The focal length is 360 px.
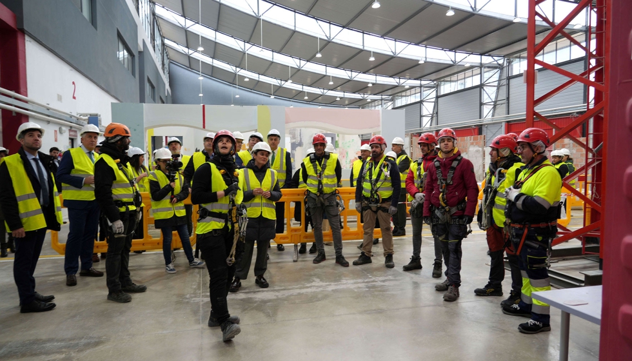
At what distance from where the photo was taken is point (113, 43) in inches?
547

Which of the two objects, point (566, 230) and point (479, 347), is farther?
point (566, 230)

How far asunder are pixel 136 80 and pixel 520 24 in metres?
18.4

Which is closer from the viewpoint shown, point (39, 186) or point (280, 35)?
point (39, 186)

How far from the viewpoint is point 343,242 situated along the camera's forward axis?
794cm

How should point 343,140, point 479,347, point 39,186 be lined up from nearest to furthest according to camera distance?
point 479,347 < point 39,186 < point 343,140

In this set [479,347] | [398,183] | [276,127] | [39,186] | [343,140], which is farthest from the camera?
[343,140]

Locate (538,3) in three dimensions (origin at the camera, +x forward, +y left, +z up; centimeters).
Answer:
(597, -369, 294)

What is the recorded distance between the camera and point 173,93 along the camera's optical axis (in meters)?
33.0

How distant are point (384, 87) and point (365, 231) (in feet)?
78.8

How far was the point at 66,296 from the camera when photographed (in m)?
4.77

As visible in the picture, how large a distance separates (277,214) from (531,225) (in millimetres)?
4467

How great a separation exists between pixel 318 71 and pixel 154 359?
23.2 m

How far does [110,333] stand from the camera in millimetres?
3699

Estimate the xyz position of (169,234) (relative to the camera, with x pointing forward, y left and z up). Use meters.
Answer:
(5.66, 2.31, -0.85)

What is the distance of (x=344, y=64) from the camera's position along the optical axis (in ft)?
74.4

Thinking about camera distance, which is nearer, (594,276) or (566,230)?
(594,276)

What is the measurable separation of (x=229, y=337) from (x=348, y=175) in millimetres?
9147

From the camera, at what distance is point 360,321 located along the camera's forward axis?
393cm

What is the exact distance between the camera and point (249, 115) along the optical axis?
11.1m

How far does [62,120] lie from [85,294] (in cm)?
572

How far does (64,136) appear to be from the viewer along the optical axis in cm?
916

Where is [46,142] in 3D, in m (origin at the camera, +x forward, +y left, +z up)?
(8.08, 6.05, 0.85)
